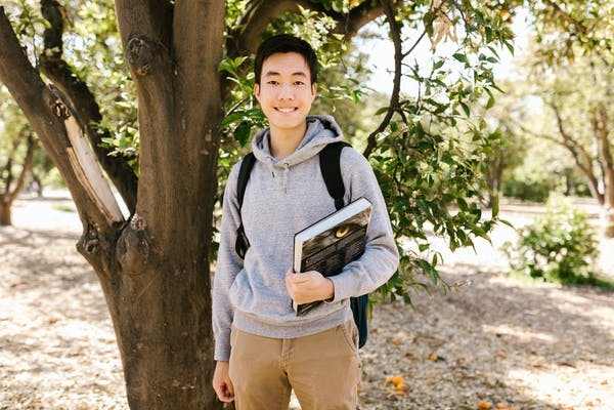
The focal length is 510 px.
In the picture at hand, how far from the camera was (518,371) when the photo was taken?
5023 mm

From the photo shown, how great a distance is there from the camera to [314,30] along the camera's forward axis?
126 inches

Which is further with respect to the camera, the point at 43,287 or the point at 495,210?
the point at 43,287

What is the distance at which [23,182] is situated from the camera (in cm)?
1489

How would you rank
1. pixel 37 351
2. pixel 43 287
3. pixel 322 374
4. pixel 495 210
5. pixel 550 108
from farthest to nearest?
pixel 550 108
pixel 43 287
pixel 37 351
pixel 495 210
pixel 322 374

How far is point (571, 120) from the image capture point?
669 inches

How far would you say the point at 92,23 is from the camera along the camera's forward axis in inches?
168

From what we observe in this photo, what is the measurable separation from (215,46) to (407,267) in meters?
1.63

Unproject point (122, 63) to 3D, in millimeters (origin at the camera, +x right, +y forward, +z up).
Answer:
(-1368, 3807, 1050)

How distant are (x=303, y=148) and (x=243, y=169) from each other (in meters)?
0.32

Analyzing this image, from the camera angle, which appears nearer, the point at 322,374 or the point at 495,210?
the point at 322,374

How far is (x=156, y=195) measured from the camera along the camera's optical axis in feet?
8.73

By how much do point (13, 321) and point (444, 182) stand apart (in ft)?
19.3

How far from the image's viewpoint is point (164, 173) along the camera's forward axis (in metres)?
2.64

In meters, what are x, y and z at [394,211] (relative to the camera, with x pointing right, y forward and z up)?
(0.44, 2.58, -0.03)

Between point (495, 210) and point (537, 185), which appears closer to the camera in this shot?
point (495, 210)

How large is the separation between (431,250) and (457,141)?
0.60 metres

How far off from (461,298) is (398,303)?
1.07 metres

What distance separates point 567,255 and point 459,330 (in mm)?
4067

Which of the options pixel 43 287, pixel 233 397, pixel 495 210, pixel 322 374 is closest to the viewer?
pixel 322 374

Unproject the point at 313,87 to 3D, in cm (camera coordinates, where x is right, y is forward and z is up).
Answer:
(3, 209, 48)

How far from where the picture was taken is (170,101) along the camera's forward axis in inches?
103

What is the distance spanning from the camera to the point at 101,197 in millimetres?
2834
